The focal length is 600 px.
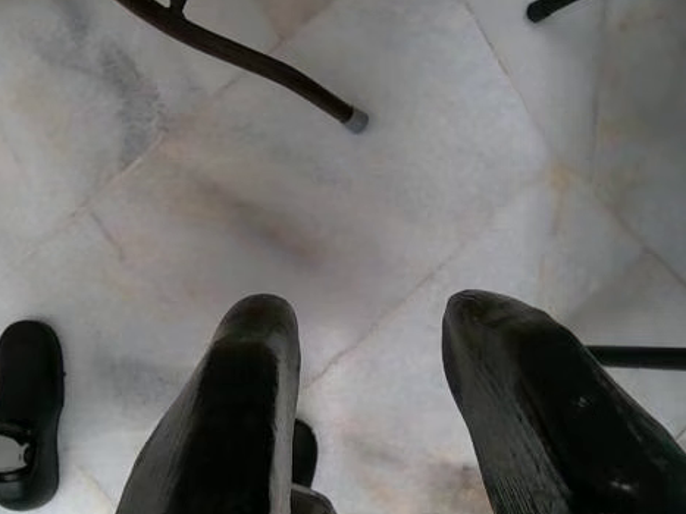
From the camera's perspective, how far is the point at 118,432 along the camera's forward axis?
2.058 feet

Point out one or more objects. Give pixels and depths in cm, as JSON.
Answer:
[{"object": "black metal table legs", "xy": [206, 35], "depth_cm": 56.4}, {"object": "white marble floor tiles", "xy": [206, 174], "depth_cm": 67.5}]

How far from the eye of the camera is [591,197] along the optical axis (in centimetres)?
71.2

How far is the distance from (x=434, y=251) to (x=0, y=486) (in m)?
0.51

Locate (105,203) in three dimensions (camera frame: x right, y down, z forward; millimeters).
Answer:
(-272, -60, 663)

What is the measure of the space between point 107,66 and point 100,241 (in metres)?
0.21

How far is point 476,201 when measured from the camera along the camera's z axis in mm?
696

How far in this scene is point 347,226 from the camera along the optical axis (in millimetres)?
678

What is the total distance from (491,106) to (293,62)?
9.45 inches

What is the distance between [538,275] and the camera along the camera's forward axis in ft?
2.27

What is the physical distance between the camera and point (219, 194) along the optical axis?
0.67 metres

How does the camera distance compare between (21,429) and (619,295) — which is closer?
(21,429)

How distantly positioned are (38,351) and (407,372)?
0.40 metres

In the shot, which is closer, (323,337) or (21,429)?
(21,429)

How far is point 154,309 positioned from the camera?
64.9 cm

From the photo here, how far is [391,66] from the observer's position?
0.71 m

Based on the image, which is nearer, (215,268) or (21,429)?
(21,429)

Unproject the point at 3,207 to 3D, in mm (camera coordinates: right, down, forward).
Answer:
(-387, -56, 654)
